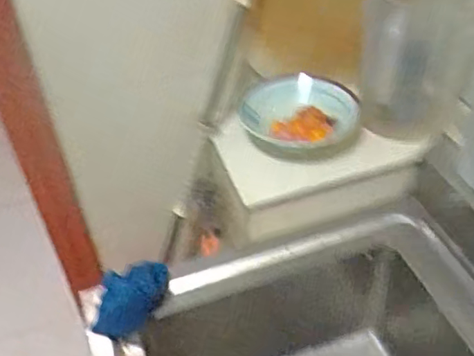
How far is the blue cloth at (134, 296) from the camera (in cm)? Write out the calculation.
Opposite edges: (130, 265), (130, 335)
Real span ~ 10.3 cm
Apparent span = 335 - 265 = 70 px
Focal length ~ 550 px
Depth = focal length * real span / apparent span = 550 * 10.3 / 70 = 80.9 cm
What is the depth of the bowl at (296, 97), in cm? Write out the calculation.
Opposite edges: (244, 96), (355, 128)
Real span ~ 19.7 cm
Apparent span = sqrt((355 - 244)**2 + (128 - 96)**2) = 116 px
Depth = focal length * real span / apparent span = 550 * 19.7 / 116 = 93.4 cm
